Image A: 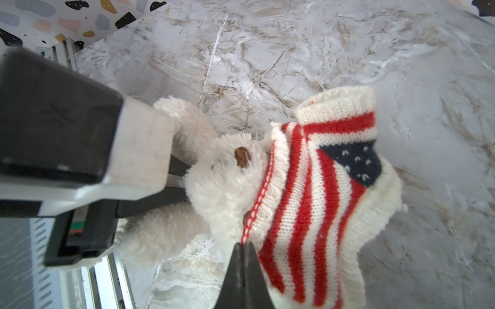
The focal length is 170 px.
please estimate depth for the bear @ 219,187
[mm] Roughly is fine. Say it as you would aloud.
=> one hundred thirteen millimetres
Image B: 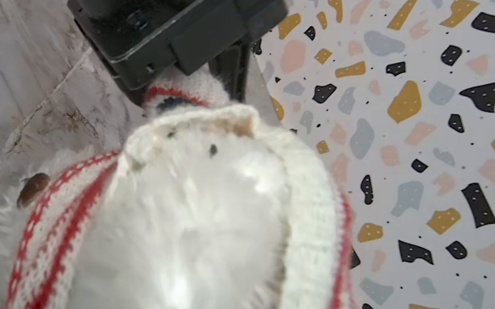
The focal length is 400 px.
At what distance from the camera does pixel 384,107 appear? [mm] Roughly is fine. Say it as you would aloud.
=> seven hundred fifty millimetres
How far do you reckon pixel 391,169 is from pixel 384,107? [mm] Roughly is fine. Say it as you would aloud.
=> ninety-two millimetres
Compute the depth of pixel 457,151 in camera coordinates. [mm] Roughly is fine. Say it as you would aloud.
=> seven hundred millimetres
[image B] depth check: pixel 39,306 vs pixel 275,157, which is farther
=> pixel 275,157
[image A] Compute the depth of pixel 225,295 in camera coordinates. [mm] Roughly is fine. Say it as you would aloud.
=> sixty-two millimetres
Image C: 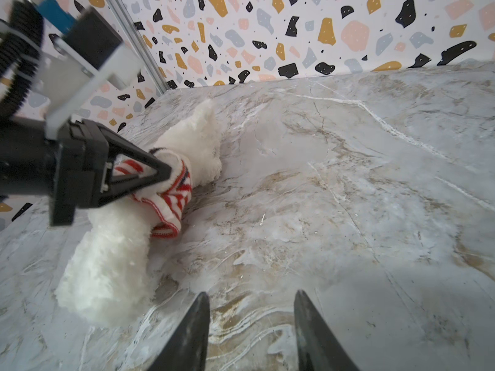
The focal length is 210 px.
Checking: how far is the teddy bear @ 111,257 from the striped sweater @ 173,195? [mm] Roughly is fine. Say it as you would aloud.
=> eighty-seven millimetres
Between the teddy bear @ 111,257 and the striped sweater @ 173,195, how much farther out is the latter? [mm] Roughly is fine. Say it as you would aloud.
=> forty-six millimetres
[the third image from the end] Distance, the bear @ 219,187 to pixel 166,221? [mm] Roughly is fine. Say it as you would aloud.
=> sixty-five millimetres
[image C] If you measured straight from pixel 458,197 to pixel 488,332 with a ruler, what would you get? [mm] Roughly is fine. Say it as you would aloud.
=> one hundred twenty-six millimetres
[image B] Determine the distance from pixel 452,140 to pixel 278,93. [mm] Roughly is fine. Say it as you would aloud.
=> two hundred eighty-one millimetres
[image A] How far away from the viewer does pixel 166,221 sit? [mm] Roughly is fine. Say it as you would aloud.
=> one hundred forty-three millimetres
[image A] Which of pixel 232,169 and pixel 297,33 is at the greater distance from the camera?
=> pixel 297,33
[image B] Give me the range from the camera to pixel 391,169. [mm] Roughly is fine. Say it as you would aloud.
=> seven hundred forty-one millimetres
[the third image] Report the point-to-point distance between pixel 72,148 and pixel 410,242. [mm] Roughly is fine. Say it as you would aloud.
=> three hundred thirteen millimetres
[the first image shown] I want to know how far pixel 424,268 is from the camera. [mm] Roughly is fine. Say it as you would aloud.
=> two hundred millimetres
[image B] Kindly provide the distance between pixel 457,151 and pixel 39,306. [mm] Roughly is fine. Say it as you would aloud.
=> seven hundred millimetres
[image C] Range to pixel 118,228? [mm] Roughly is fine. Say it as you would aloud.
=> two hundred thirty millimetres
